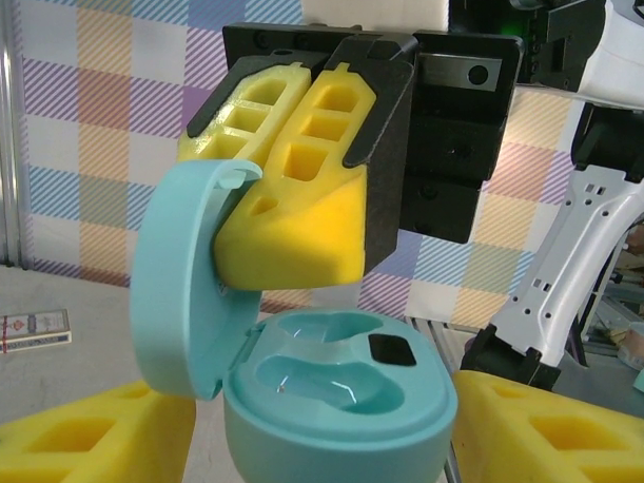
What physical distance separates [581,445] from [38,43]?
0.846m

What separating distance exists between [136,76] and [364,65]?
674 millimetres

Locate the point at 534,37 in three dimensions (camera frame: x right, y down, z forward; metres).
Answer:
(0.105, -0.100, 0.202)

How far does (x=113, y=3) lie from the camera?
0.633m

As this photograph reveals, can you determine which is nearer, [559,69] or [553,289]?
[559,69]

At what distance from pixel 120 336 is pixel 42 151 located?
38.3 centimetres

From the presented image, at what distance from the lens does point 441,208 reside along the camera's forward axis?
147 mm

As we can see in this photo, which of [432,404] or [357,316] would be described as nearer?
[432,404]

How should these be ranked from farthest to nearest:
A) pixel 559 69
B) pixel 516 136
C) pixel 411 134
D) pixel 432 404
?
pixel 516 136, pixel 559 69, pixel 411 134, pixel 432 404

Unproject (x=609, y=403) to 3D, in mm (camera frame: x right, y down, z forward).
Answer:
(427, 240, 614)

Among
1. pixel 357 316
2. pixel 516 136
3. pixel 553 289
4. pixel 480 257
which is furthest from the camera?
pixel 480 257

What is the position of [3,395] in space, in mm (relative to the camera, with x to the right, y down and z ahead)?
(-340, 165, 435)

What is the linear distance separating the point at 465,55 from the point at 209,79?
619 mm

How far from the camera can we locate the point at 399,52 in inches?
4.47

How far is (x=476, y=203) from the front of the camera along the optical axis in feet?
0.463

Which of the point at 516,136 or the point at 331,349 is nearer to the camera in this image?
the point at 331,349

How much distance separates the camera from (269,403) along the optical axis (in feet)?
0.199

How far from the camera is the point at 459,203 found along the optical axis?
0.143m

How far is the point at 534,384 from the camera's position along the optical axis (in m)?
0.388

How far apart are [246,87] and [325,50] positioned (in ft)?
0.110

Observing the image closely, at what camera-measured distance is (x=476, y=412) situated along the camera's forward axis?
0.075m

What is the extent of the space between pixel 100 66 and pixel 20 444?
0.749 m

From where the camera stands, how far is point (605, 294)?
109.8cm
